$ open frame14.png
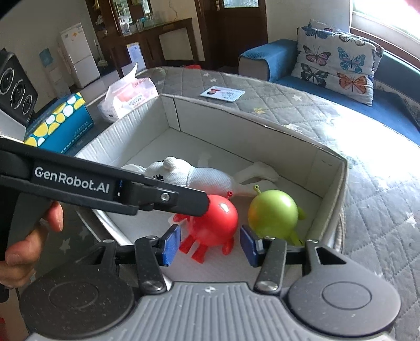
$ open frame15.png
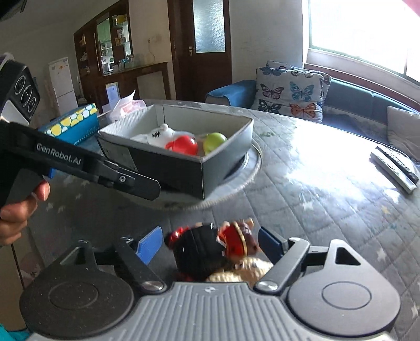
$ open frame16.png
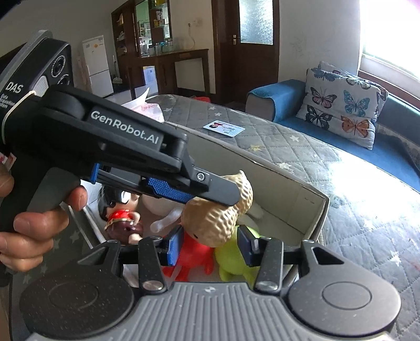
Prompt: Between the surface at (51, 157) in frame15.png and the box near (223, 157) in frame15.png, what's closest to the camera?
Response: the surface at (51, 157) in frame15.png

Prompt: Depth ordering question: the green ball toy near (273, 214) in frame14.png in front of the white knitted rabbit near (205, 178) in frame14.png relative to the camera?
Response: yes

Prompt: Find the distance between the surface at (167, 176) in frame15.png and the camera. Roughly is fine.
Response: 30 centimeters

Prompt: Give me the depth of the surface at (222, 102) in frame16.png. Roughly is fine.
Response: 235 centimeters

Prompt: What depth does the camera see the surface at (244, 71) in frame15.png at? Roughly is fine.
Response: 184 centimeters

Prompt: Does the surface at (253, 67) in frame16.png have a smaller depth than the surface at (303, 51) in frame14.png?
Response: no

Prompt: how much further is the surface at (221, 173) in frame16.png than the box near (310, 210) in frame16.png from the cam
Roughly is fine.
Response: 8 centimeters

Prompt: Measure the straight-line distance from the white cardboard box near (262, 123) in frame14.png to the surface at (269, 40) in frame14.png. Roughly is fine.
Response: 185 centimeters

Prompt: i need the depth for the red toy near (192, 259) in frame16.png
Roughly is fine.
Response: 17 centimeters

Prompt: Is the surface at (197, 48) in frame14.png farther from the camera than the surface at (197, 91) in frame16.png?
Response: no

